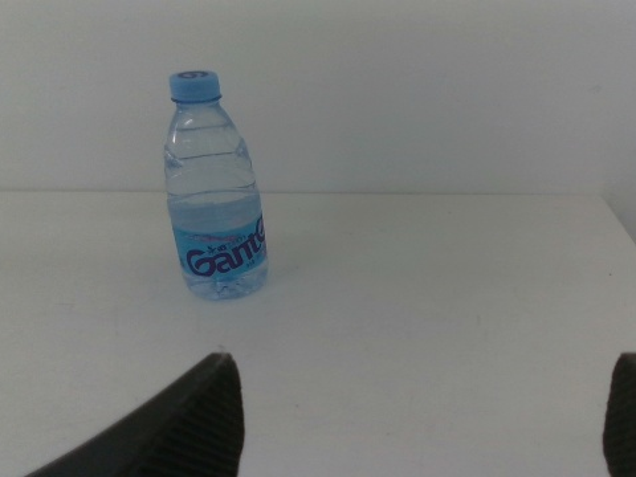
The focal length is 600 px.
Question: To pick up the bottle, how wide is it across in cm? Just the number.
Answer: 6.2

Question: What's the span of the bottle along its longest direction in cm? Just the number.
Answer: 16.6

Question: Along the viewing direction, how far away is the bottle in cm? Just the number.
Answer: 42.1

